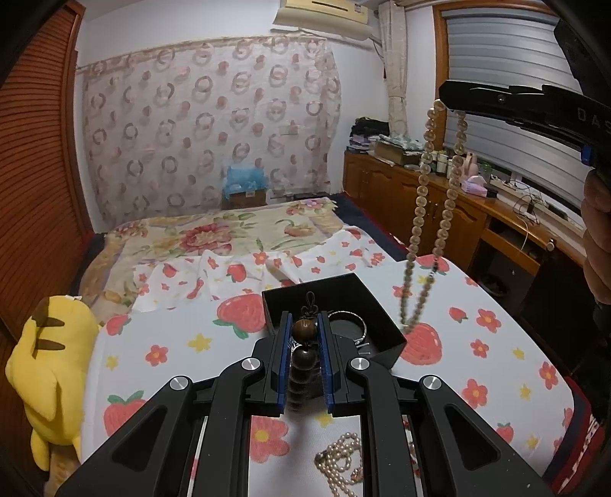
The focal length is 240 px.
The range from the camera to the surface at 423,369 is 24.5 cm.
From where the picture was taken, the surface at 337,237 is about 99.9 cm away.
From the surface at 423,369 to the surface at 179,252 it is 102.2 cm.
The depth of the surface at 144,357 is 23.8 cm.
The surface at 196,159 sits 166.5 cm from the camera.
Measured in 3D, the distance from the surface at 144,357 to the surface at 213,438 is 28.5 cm.
